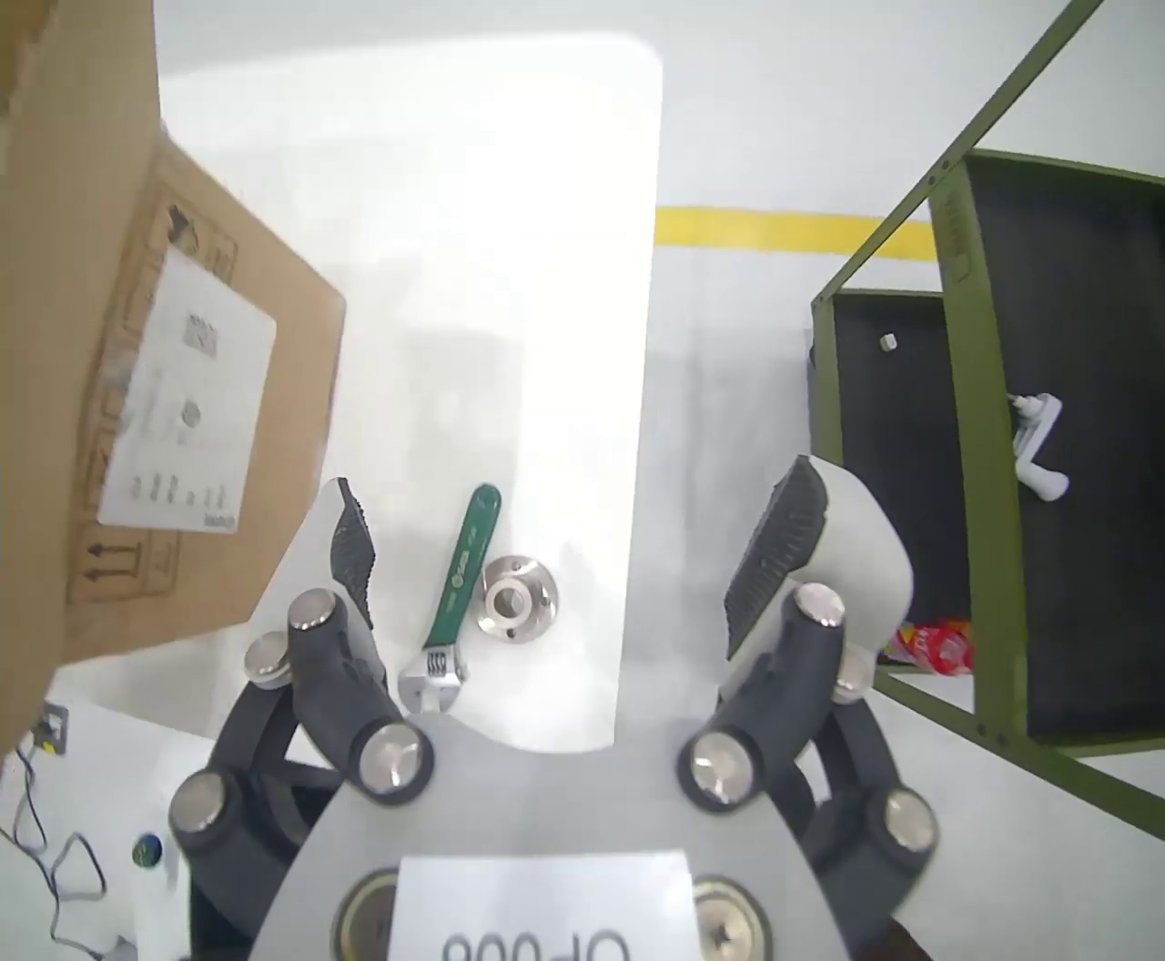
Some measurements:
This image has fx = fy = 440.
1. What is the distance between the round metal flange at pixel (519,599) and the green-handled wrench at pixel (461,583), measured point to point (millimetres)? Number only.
39
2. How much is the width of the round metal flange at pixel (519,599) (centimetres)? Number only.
5.6
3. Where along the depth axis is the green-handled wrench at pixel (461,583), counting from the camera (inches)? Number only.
11.2
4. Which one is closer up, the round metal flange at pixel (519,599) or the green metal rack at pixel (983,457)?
round metal flange
